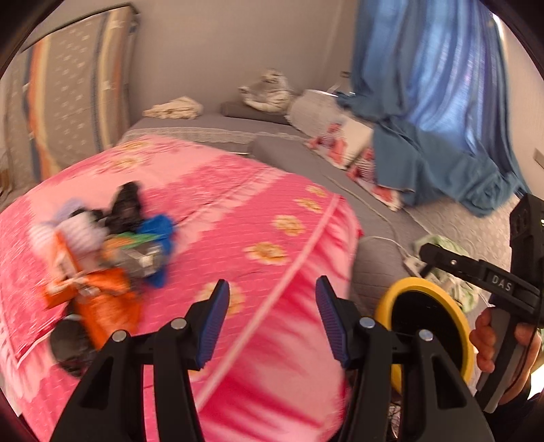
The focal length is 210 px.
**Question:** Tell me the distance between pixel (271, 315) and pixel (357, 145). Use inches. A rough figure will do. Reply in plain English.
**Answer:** Pixel (357, 145) lies at a distance from pixel (271, 315) of about 49 inches.

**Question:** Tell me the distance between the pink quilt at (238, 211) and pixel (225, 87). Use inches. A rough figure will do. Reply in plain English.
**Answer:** Pixel (225, 87) lies at a distance from the pink quilt at (238, 211) of about 86 inches.

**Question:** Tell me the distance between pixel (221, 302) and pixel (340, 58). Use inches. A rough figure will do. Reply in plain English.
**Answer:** Pixel (340, 58) lies at a distance from pixel (221, 302) of about 110 inches.

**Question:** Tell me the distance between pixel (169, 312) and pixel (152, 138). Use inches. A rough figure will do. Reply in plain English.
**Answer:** Pixel (152, 138) lies at a distance from pixel (169, 312) of about 26 inches.

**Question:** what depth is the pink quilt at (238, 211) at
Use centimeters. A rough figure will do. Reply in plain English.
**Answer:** Relative to the camera, the pink quilt at (238, 211) sits at a depth of 35 centimeters.

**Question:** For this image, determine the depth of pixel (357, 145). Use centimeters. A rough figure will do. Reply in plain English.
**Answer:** The distance between the lens and pixel (357, 145) is 116 centimeters.

